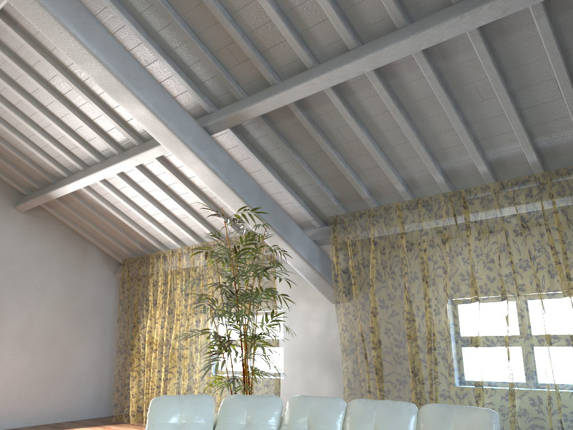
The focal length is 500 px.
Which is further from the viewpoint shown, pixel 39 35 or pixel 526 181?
pixel 526 181

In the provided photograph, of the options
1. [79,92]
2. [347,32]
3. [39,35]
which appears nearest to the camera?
[347,32]

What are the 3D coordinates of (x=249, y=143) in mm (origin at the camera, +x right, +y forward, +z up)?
(-395, 5348, 775)

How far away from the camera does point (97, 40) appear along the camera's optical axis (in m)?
4.16

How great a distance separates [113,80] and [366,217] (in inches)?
340

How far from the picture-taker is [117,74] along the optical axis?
4.26m

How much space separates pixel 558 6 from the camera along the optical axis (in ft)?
11.0

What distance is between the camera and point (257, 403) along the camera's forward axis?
3.52 meters

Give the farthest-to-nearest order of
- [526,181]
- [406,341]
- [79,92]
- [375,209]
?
[375,209]
[406,341]
[526,181]
[79,92]

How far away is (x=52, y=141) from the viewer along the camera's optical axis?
20.8ft

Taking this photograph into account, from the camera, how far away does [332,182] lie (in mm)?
5485

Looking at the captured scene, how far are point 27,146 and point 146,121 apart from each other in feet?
9.42

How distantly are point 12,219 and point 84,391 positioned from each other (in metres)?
2.99

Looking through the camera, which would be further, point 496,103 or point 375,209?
point 375,209

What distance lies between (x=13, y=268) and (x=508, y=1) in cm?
746

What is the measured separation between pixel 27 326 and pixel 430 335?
10733 millimetres

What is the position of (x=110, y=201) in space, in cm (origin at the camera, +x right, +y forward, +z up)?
(-257, 726, 19)

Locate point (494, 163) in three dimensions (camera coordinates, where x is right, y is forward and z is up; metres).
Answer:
(1.93, 4.60, 0.48)

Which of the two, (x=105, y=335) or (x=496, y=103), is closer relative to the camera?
(x=496, y=103)

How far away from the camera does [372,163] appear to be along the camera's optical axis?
506 cm

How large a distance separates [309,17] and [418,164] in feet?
5.99

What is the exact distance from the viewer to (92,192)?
23.3 feet

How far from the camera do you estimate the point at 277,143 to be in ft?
16.8
